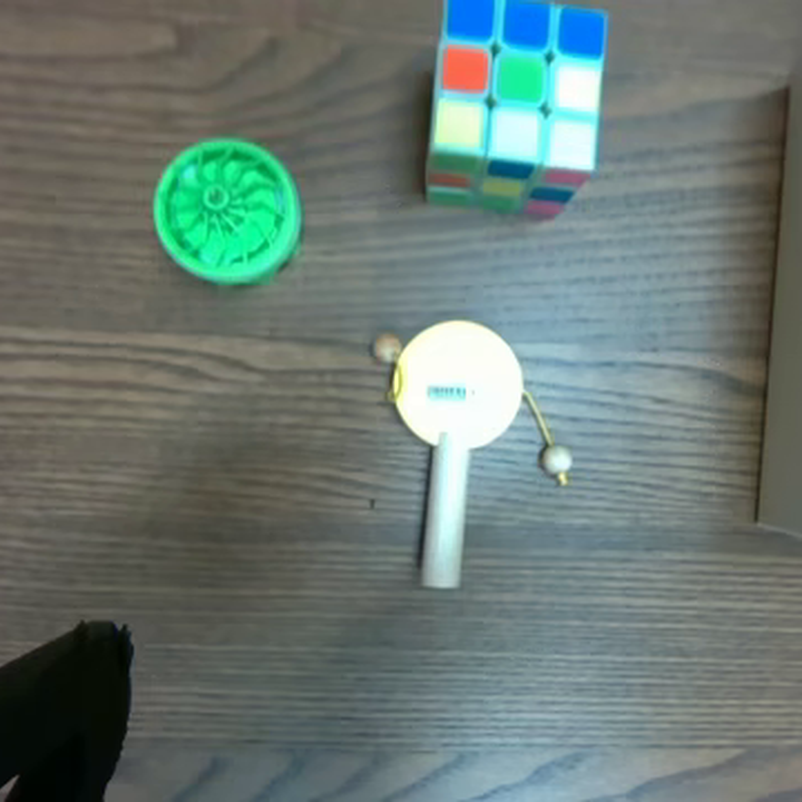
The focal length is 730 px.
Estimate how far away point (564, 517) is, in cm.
29.5
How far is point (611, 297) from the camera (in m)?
0.300
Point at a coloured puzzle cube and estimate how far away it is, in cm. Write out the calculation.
Location: (520, 45)
Edge pixels: (435, 99), (597, 115)
Size in the image = √((597 - 435)² + (115 - 99)²) = 163 px
True size ≈ 5.4 cm
Distance from the camera = focal length · true size / size in the image = 730 · 5.4 / 163 = 24.2 cm
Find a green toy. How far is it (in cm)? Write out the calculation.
Location: (228, 199)
Edge pixels: (154, 211), (299, 211)
Size in the image = 299 - 154 = 145 px
True size ≈ 5.1 cm
Distance from the camera = focal length · true size / size in the image = 730 · 5.1 / 145 = 25.7 cm
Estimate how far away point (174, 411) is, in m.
0.279
